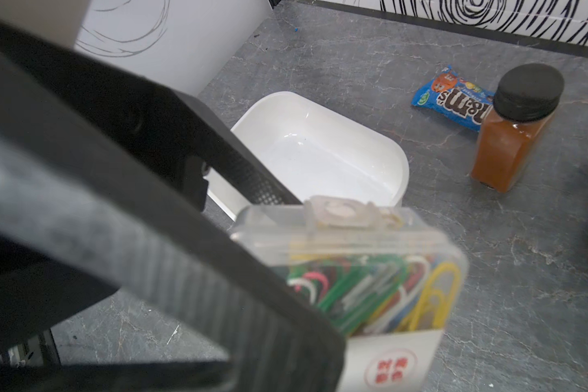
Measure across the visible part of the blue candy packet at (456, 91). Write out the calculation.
Physical size ≈ 4.8 cm
Endpoints: (447, 116), (462, 78)
Size in the image = √((462 - 447)² + (116 - 78)²) = 41 px
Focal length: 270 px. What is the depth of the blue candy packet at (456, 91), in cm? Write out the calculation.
Distance = focal length · physical size / size in the image = 270 · 4.8 / 41 = 31.6 cm
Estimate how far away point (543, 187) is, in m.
0.275
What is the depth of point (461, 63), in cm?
36.5
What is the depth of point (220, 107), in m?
0.507
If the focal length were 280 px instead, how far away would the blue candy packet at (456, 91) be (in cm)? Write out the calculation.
Distance = focal length · physical size / size in the image = 280 · 4.8 / 41 = 32.8 cm
